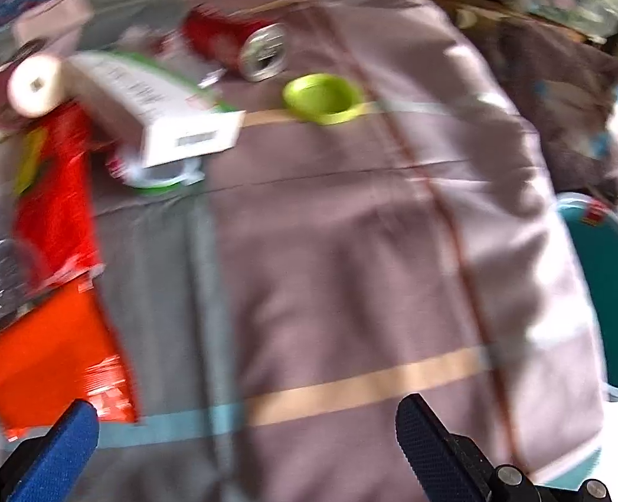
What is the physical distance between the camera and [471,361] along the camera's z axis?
0.19 metres

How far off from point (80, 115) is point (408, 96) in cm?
26.7

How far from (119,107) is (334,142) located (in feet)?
0.49

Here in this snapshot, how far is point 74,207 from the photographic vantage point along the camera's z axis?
0.603ft

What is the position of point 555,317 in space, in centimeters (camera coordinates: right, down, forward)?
(16.5, 3.6, 19.7)

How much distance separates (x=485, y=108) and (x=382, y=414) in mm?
263

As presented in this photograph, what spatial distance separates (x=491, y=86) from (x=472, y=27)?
15.86 inches

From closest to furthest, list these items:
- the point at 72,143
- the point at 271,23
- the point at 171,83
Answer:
the point at 72,143
the point at 171,83
the point at 271,23

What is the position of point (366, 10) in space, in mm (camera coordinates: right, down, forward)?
(73, -260, 329)

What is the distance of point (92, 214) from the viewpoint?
0.711 feet

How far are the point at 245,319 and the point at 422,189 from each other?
14.2 centimetres

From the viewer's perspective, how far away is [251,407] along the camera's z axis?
0.17m

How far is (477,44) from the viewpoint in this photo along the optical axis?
585 millimetres

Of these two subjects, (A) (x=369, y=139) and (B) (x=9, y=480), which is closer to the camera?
(B) (x=9, y=480)

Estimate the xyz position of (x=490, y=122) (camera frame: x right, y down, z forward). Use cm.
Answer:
(15.9, -11.3, 27.4)

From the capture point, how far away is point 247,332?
0.616 ft

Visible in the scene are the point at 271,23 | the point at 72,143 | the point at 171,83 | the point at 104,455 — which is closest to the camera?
the point at 104,455

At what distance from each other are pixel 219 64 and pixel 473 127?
21.7 cm

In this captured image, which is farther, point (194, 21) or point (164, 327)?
point (194, 21)

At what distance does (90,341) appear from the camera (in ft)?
0.48

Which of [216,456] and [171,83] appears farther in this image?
[171,83]

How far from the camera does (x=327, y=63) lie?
1.019 feet

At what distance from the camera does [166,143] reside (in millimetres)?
199
